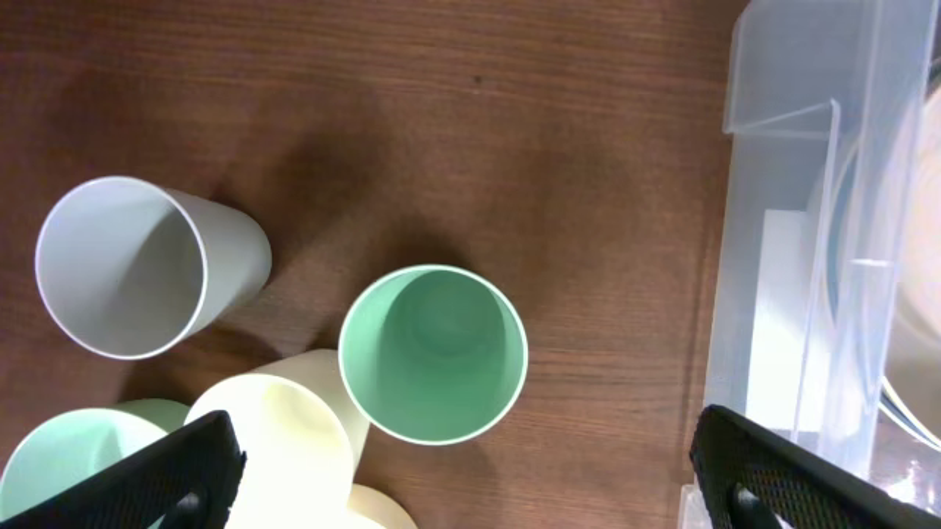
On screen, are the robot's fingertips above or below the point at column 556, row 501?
above
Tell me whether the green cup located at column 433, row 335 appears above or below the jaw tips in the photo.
above
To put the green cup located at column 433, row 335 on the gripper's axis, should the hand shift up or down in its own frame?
down
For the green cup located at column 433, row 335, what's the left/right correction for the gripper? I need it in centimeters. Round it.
2 centimeters to the left
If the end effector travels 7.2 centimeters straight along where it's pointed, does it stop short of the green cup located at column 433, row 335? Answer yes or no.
yes
